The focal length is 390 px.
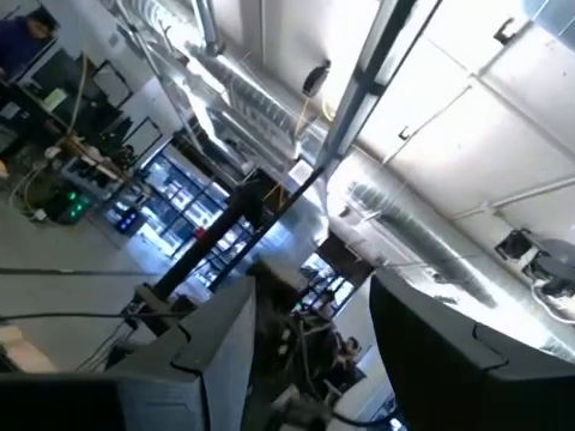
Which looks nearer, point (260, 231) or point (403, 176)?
point (260, 231)

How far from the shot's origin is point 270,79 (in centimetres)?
428.1

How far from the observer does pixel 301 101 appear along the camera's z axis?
4.266 meters

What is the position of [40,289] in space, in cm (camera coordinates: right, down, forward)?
(-183.1, 54.5, 278.0)

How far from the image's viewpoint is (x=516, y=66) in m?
2.348

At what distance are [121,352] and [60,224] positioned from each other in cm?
471.8

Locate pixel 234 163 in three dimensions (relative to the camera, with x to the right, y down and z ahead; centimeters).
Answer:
(-75.0, -72.7, 542.2)

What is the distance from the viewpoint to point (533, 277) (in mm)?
3597

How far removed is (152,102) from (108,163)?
104.3cm

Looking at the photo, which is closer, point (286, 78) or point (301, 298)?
point (301, 298)

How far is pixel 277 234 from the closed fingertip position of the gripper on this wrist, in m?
0.911

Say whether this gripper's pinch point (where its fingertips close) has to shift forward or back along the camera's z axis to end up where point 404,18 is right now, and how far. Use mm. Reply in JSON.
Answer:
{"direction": "forward", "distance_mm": 1527}

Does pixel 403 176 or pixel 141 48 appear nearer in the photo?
pixel 403 176

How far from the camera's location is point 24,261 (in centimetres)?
296.5

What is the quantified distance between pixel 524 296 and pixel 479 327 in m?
4.620

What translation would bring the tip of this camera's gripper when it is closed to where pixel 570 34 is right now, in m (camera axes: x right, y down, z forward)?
(1.083, -0.718, 1.415)

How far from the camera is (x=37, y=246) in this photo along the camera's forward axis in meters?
3.394

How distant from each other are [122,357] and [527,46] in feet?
8.634

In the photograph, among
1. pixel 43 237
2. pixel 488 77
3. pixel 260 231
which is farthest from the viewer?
pixel 43 237

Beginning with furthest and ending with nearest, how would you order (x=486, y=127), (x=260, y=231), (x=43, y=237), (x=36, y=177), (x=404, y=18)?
(x=36, y=177)
(x=43, y=237)
(x=486, y=127)
(x=404, y=18)
(x=260, y=231)

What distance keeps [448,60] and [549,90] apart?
628 mm

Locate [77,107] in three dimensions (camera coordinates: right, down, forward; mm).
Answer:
(-2390, -1232, 4311)

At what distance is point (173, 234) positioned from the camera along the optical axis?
5130 mm

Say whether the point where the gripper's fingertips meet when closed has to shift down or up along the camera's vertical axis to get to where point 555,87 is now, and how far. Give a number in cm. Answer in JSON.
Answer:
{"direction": "up", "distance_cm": 76.4}

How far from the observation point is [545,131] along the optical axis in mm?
2582

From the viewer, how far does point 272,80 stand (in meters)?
4.283

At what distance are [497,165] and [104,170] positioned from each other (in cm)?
417.7
